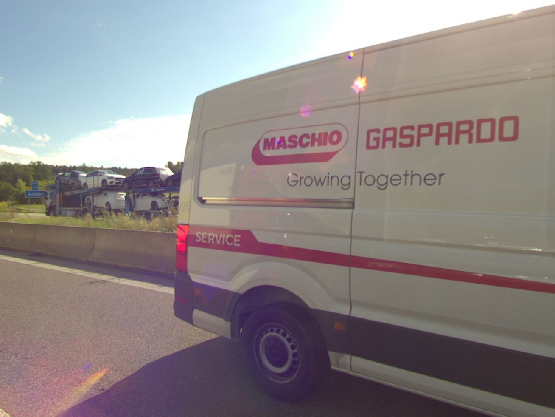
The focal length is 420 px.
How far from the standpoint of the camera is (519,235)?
7.82ft

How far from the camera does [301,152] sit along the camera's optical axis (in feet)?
10.4

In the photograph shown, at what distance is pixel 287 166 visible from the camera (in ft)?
10.6

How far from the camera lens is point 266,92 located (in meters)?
3.41

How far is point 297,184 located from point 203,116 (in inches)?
47.5

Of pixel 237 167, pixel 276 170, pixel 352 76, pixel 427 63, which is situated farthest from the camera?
pixel 237 167

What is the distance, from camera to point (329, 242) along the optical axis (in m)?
2.94

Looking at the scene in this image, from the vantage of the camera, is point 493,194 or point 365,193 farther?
point 365,193

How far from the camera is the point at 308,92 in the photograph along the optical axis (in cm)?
318

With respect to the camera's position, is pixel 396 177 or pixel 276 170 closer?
pixel 396 177

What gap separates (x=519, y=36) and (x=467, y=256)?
1203mm

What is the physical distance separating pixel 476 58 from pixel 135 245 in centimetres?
852

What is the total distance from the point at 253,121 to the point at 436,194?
1.53 metres

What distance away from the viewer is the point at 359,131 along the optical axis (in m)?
2.93

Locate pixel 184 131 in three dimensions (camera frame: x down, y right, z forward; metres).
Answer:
(-0.70, -0.88, 3.91)

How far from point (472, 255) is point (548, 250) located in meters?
0.34

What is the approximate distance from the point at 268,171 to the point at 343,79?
2.79 ft

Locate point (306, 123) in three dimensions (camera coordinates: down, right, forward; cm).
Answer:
(-61, 21, 317)

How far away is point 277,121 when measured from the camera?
3316 millimetres

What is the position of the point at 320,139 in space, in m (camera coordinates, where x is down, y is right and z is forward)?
(-0.48, 0.31, 3.10)

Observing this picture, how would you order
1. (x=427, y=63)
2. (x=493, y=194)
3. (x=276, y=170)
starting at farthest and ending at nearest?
(x=276, y=170) → (x=427, y=63) → (x=493, y=194)

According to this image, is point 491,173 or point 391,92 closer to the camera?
point 491,173

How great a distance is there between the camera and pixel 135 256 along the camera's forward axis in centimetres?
958
